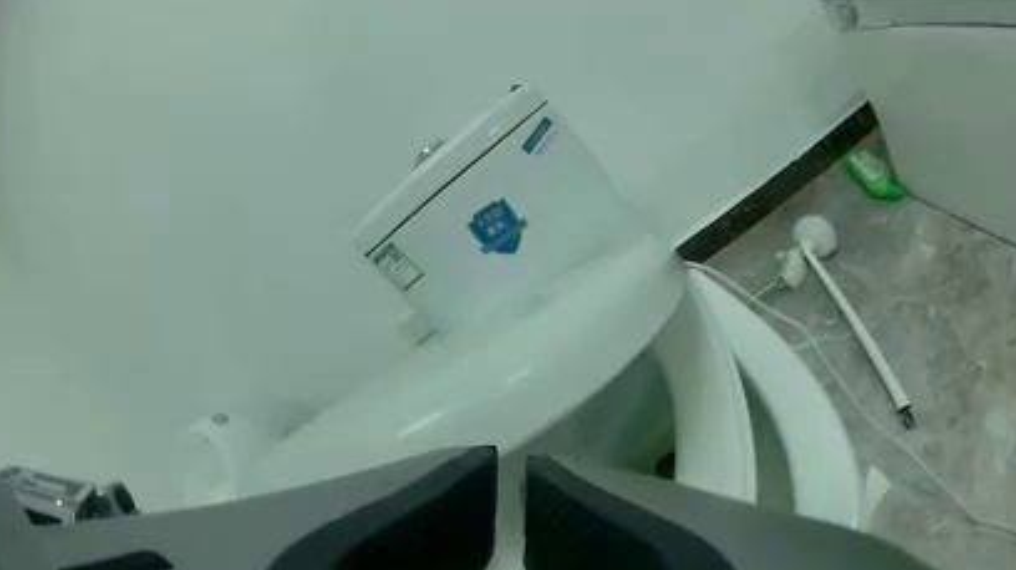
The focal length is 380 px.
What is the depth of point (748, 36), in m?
0.769
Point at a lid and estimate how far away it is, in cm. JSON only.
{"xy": [459, 153], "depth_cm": 46.3}
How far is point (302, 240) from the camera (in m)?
0.900
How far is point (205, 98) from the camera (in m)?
0.724
